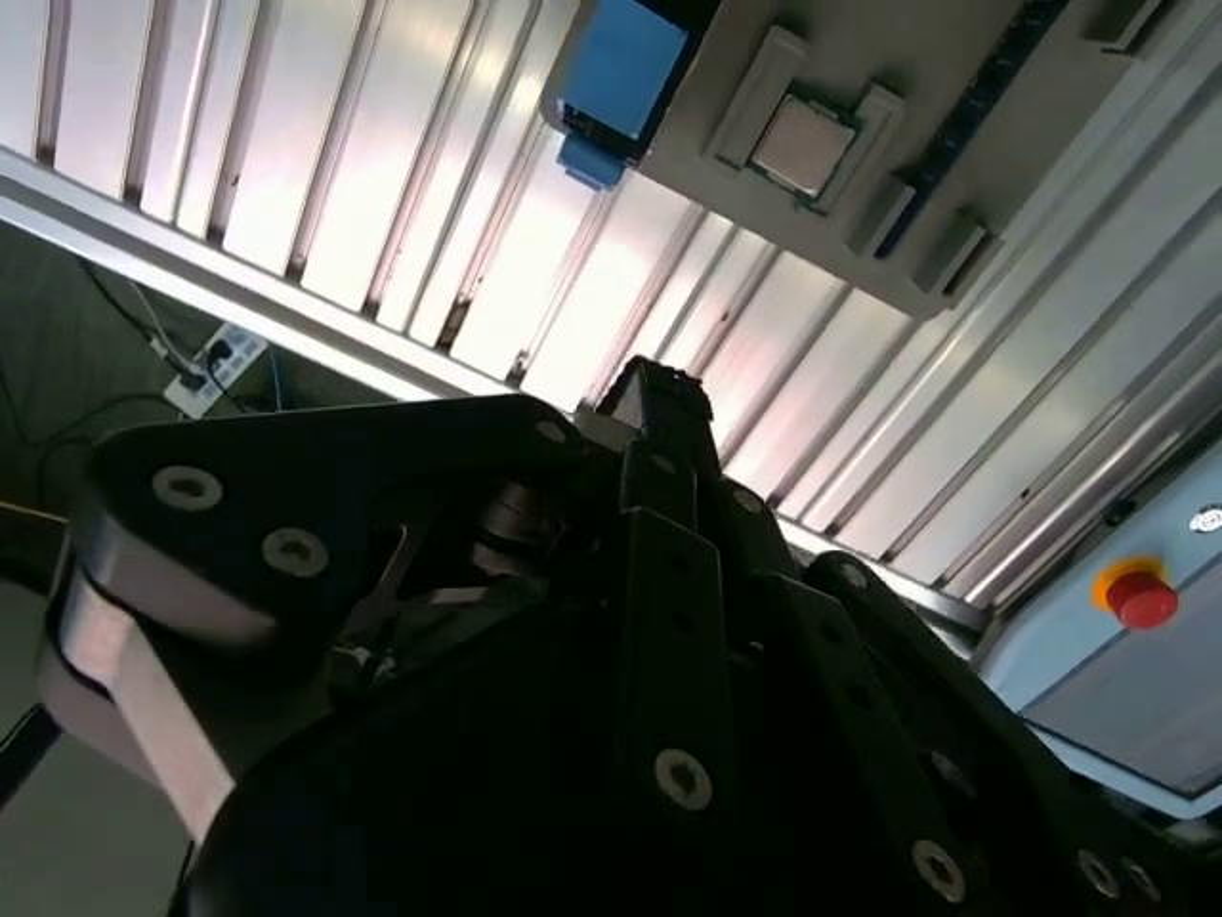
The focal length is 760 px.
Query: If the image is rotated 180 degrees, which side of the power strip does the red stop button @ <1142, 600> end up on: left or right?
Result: left
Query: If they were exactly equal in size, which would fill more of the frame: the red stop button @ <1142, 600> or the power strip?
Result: the red stop button
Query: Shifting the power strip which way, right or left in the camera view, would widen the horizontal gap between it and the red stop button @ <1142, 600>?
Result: left
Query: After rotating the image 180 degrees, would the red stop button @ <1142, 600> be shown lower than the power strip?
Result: no
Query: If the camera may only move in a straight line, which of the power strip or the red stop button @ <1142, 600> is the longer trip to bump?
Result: the power strip
